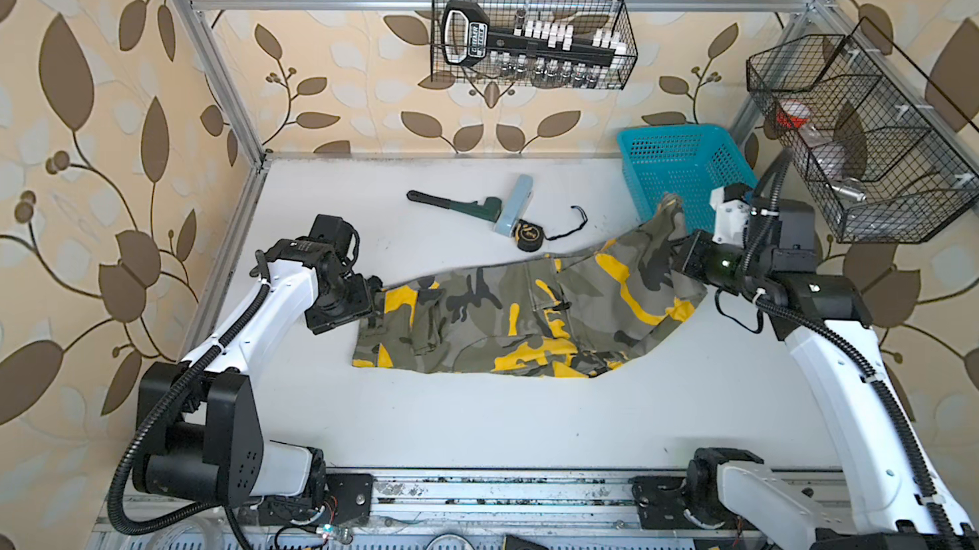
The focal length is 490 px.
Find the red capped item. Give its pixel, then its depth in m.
(794, 114), 0.821 m
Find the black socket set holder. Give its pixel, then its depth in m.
(467, 38), 0.866 m
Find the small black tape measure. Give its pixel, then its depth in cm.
(528, 236), 103.9 cm
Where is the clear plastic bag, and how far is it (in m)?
(829, 159), 0.815 m
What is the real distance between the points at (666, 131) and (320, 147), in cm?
85.6
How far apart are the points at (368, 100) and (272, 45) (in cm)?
23.1
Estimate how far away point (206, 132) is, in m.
1.056
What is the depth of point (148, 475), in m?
0.431
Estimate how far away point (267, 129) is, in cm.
121.1
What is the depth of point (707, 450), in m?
0.689
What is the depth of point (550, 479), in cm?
78.8
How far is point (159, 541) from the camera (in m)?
0.692
